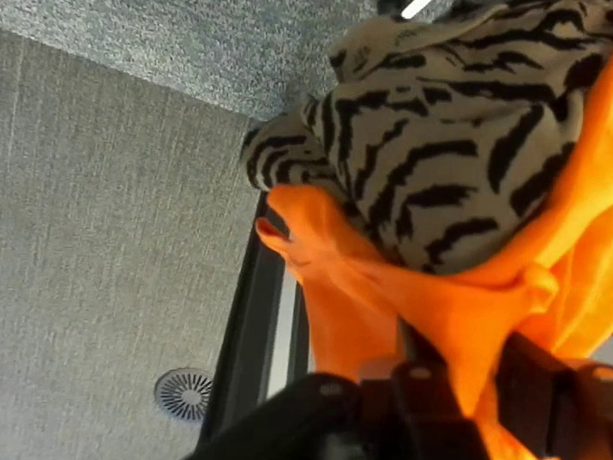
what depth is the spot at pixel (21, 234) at 170.8 centimeters.
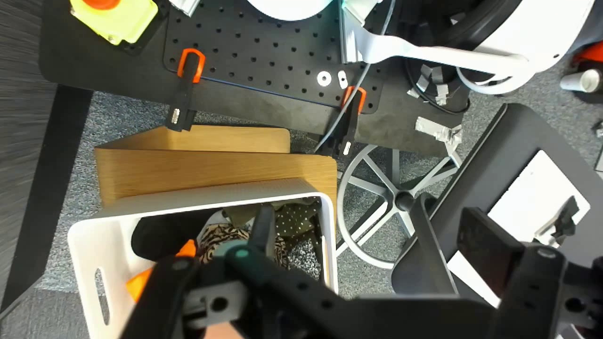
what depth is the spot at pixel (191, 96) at 48.1 centimeters.
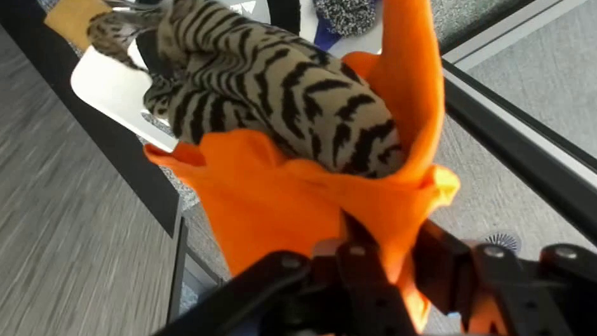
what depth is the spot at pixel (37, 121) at 103.2 centimeters.
